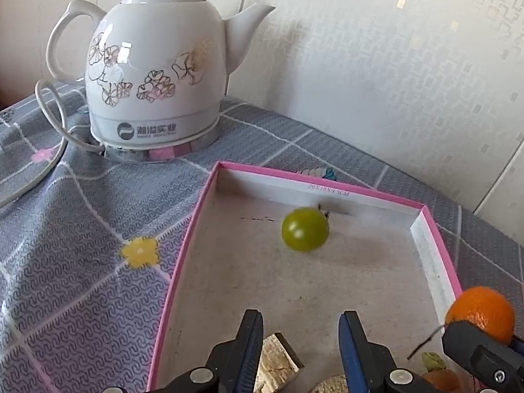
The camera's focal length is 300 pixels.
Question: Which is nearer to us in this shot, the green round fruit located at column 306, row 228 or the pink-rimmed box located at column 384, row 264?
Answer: the green round fruit

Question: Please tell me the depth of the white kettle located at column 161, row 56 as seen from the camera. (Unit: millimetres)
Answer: 192 millimetres

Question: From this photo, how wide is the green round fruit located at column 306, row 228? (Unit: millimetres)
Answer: 33 millimetres

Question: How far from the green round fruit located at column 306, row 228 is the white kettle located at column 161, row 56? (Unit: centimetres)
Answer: 18.3 centimetres

